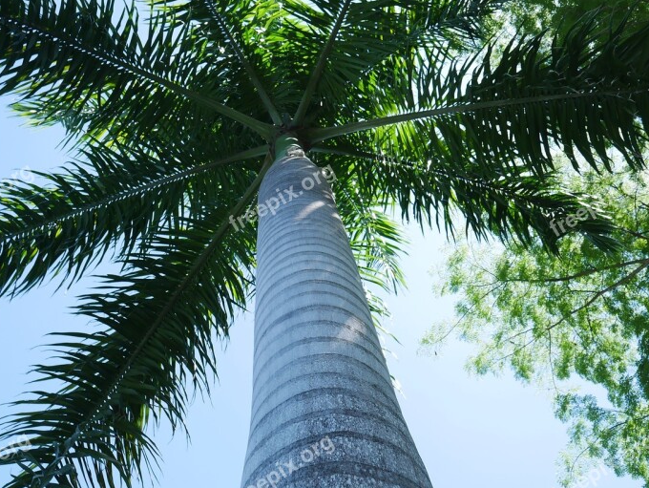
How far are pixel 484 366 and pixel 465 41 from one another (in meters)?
5.37

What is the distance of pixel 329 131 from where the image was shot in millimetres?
5510

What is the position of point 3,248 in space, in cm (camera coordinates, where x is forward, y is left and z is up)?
(498, 254, -4)

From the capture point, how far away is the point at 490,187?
595 centimetres

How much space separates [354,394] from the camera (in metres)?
2.07

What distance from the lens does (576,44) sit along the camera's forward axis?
4.14m

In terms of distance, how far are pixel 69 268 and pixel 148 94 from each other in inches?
63.4

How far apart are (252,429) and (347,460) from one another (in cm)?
57

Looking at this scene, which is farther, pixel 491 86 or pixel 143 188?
pixel 143 188

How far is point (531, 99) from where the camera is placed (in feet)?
14.2

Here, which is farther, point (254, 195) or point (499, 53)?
point (499, 53)

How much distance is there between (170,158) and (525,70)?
3.00 m

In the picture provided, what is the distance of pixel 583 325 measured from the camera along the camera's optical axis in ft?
30.7

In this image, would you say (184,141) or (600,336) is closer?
(184,141)

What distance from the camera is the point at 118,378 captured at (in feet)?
14.9

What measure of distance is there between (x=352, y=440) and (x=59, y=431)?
2.86m

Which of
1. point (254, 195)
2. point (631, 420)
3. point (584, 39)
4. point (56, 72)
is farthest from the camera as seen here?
point (631, 420)

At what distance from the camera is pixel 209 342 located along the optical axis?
542 cm

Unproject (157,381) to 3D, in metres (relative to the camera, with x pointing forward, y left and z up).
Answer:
(4.80, 1.26, -1.04)

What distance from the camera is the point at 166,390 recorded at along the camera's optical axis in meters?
4.84

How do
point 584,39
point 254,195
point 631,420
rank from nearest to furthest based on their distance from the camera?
point 584,39 → point 254,195 → point 631,420

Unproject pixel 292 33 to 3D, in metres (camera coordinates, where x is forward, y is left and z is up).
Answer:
(6.11, 0.31, 2.02)

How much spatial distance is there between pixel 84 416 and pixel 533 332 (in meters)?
7.18
